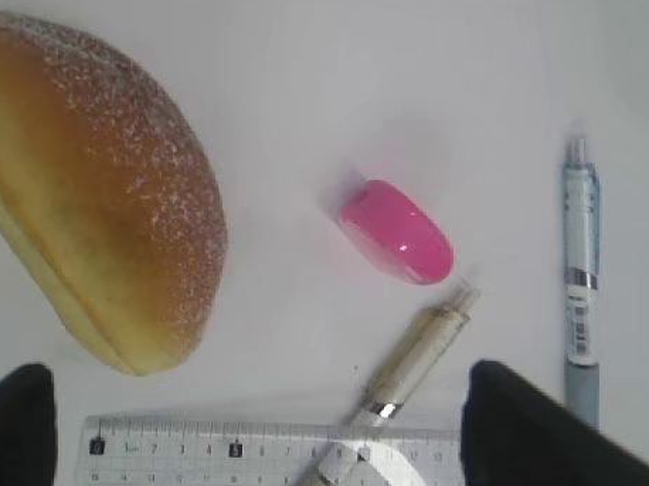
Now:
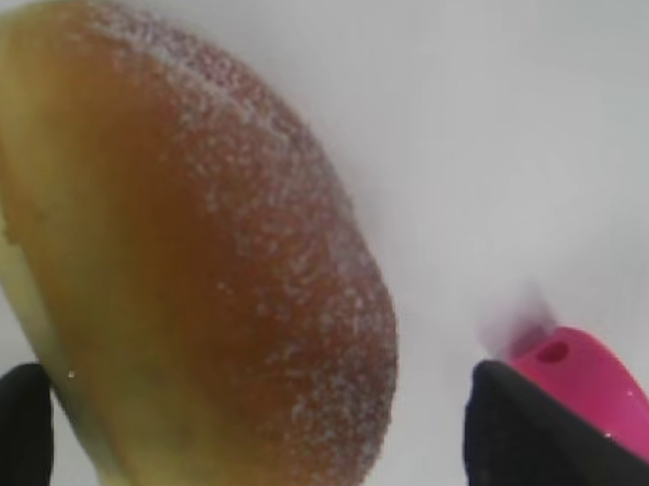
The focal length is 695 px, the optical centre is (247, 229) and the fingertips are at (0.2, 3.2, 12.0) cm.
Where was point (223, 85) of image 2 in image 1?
[75, 45]
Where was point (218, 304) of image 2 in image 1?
[89, 161]
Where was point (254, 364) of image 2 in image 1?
[120, 194]
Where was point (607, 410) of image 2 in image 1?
[399, 230]
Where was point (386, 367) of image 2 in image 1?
[205, 188]
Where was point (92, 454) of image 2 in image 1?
[45, 287]
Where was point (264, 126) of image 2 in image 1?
[98, 60]
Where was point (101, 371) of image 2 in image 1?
[32, 214]
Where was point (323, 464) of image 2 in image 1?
[183, 255]
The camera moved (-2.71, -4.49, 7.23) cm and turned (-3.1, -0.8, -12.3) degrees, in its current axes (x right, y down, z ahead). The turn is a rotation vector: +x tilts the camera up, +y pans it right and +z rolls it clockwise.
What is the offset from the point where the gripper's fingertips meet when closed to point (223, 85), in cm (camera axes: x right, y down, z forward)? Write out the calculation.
In image 1: (75, 45)
Lens distortion: small
Corrected for the turn = (75, 45) rotated by (3.1, 0.8, 12.3) degrees = (130, -27)
Disparity in y = -27 - 85 = -112 px
Pixels from centre = -27 - 229 = -256 px
Depth = (focal length × move down - pixels from centre × move ahead) / disparity = (695 × (-4.49) - (-256) × 7.23) / (-112) = (-3120.55 - (-1850.88)) / (-112) = -1269.67 / (-112) = 11.3 cm
Right of the camera = (x - centre x) × depth / focal length = (223 - 247) × 11.3 / 695 = -0.4 cm
Down from the camera = (y - centre y) × depth / focal length = (85 - 229) × 11.3 / 695 = -2.3 cm
Offset = (right, down, depth) - fingertips = (-0.4, -2.3, 11.3) - (0.2, 3.2, 12.0) = (-0.6, -5.5, -0.7) cm
Between the fingers? no
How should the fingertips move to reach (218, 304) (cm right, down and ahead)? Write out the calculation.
In image 1: (89, 161)
Lens distortion: small
Corrected for the turn = (89, 161) rotated by (3.1, 0.8, 12.3) degrees = (120, 92)
Disparity in y = 92 - 304 = -212 px
Pixels from centre = 92 - 229 = -137 px
Depth = (focal length × move down - pixels from centre × move ahead) / disparity = (695 × (-4.49) - (-137) × 7.23) / (-212) = (-3120.55 - (-990.51)) / (-212) = -2130.04 / (-212) = 10.0 cm
Right of the camera = (x - centre x) × depth / focal length = (218 - 247) × 10.0 / 695 = -0.4 cm
Down from the camera = (y - centre y) × depth / focal length = (304 - 229) × 10.0 / 695 = 1.1 cm
Offset = (right, down, depth) - fingertips = (-0.4, 1.1, 10.0) - (0.2, 3.2, 12.0) = (-0.6, -2.1, -2.0) cm
Between the fingers? no
